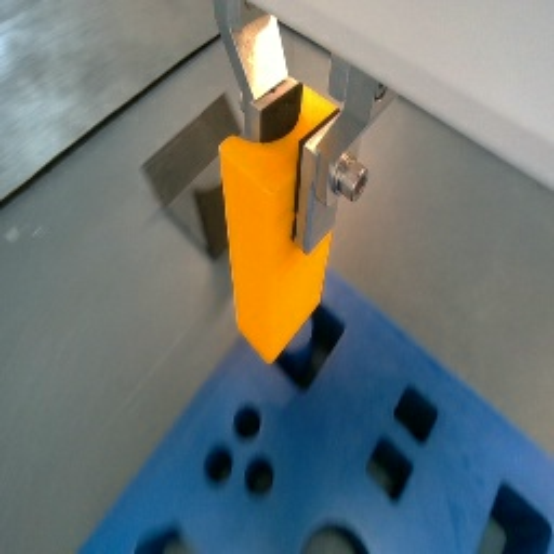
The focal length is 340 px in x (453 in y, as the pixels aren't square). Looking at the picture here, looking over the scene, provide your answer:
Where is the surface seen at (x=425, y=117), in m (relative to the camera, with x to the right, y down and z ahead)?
(0.187, -0.147, 0.407)

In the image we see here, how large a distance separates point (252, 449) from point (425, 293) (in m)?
0.193

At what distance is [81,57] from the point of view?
41.1cm

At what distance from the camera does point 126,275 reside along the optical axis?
0.335 metres

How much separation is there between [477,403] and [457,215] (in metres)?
0.177

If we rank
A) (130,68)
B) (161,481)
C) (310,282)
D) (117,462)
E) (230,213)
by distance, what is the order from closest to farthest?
1. (230,213)
2. (310,282)
3. (161,481)
4. (117,462)
5. (130,68)

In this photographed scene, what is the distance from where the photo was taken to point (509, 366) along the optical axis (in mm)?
275

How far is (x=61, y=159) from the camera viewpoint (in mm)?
415

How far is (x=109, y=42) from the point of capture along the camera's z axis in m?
0.426

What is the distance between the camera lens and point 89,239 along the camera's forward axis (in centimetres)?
35.7

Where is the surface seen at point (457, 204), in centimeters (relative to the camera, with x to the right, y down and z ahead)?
(19.4, -5.8, 34.8)

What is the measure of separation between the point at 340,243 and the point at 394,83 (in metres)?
0.267

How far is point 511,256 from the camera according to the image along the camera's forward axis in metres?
0.319

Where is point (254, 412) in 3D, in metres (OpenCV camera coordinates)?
(-0.011, 0.067, 0.227)

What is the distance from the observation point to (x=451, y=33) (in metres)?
0.062

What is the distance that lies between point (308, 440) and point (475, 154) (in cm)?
31.9

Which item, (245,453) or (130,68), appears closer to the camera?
(245,453)

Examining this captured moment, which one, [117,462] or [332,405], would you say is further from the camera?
[117,462]

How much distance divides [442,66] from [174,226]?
1.058 feet

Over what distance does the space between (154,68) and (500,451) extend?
49.0 cm

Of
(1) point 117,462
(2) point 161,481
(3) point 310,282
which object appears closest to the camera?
(3) point 310,282

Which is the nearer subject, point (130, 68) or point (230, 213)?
point (230, 213)

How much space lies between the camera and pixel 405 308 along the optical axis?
30.2 cm
